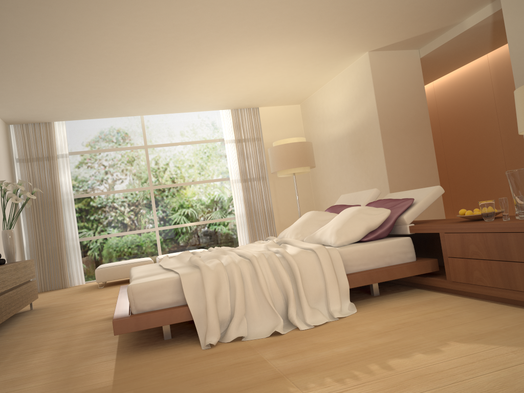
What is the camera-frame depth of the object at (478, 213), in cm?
344.2
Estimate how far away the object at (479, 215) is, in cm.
342.7
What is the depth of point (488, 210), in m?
3.128
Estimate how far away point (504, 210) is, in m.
3.007
